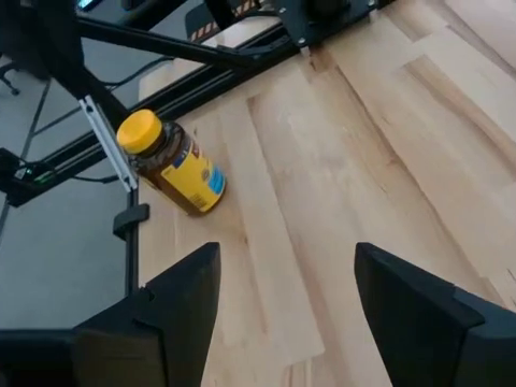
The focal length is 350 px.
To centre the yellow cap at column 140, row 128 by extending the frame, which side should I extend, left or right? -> left
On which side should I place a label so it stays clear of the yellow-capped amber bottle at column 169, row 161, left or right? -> right
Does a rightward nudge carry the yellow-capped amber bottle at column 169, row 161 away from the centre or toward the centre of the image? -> toward the centre
